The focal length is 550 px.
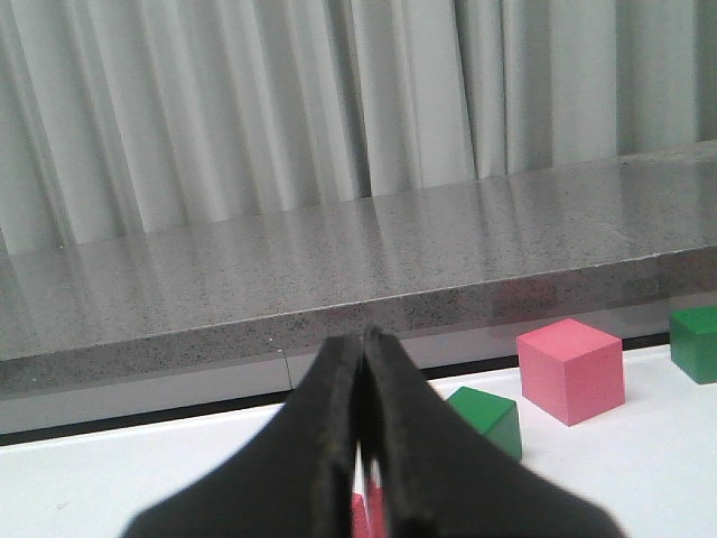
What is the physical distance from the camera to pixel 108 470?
1.641 ft

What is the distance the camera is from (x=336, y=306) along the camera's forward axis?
535 millimetres

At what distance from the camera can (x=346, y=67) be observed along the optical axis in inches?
43.29

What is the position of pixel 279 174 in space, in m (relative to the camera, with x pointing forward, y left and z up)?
(1.133, 0.165, 0.144)

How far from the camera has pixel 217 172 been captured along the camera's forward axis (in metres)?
1.12

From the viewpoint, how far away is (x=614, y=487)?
38.0 cm

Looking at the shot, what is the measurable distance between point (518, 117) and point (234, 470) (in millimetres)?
1107

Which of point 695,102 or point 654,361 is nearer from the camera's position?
point 654,361

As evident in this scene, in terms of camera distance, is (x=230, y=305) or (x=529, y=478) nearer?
(x=529, y=478)

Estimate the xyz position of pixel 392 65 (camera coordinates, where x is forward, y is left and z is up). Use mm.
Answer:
(1093, -66, 354)

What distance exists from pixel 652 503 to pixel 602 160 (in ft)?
2.79

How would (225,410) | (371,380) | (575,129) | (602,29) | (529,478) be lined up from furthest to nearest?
(575,129) → (602,29) → (225,410) → (371,380) → (529,478)

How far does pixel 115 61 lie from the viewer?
1.08 m

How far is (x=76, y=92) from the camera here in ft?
3.66

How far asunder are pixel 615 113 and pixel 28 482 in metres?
1.07

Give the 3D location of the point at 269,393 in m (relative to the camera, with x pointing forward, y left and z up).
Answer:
(0.566, 0.093, -0.154)

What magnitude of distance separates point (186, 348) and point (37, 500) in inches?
6.81

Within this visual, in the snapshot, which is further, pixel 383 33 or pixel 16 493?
pixel 383 33

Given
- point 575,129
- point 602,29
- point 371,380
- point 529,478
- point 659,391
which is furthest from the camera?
point 575,129

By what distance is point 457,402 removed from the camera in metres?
0.43

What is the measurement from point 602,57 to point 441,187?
14.86 inches

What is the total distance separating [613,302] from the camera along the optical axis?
0.54 metres

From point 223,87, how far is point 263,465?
1136mm
